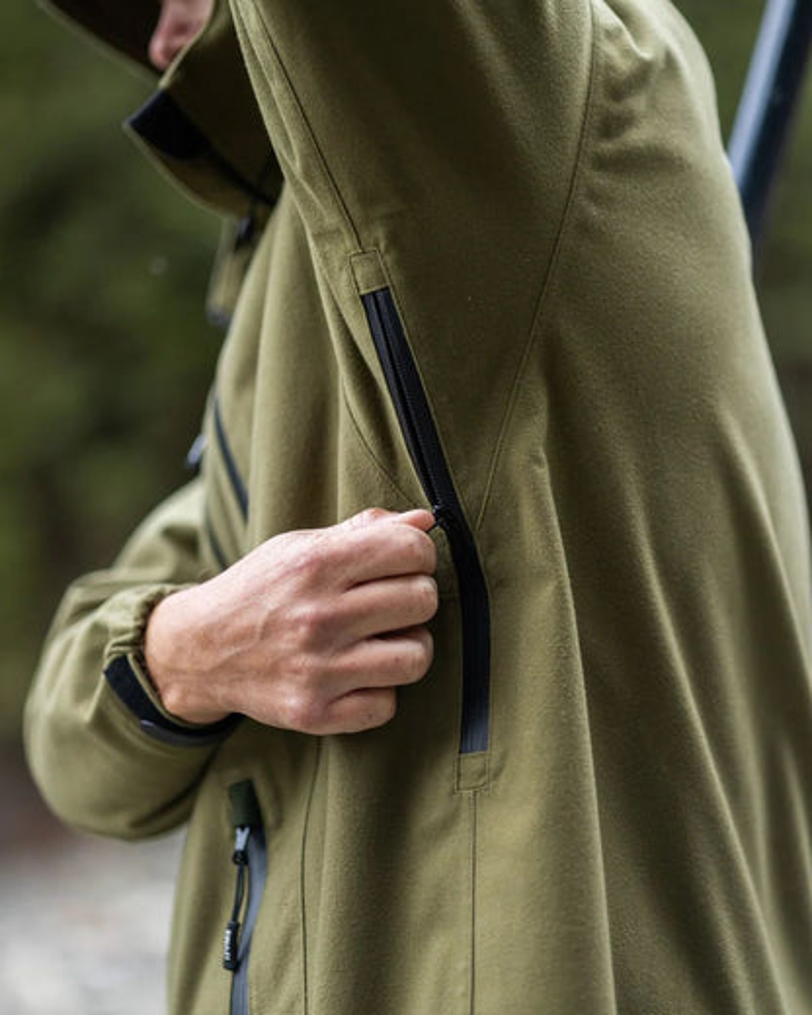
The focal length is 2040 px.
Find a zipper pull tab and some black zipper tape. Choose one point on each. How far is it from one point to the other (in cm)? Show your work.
Zipper pull tab: at (239, 896), depth ≈ 88.8 cm
Black zipper tape: at (440, 506), depth ≈ 80.3 cm
Difference across the image ≈ 19.1 cm
Depth difference = 88.8 − 80.3 = 8.5 cm
Straight-line distance = √(difference across the image² + depth difference²) = √(19.1² + 8.5²) = 20.9 cm
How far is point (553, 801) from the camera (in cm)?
78.1
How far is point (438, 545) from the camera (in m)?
0.820
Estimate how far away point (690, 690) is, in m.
0.840
